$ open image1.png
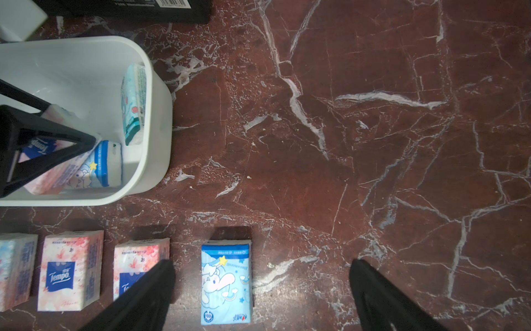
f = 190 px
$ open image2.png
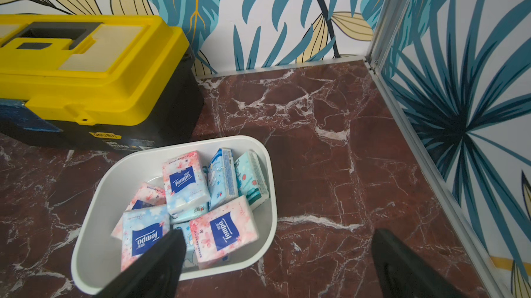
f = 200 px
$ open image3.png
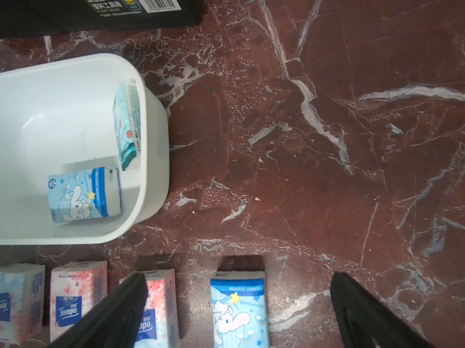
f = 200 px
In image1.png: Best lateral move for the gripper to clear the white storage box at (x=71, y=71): right.
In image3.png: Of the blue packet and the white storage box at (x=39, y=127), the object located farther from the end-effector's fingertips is the white storage box.
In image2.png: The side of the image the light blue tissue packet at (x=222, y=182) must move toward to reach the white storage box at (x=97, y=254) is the left.
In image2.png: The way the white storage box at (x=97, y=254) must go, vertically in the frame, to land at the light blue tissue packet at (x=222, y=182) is up.
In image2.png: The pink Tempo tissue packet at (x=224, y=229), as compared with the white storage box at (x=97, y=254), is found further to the right in the image.
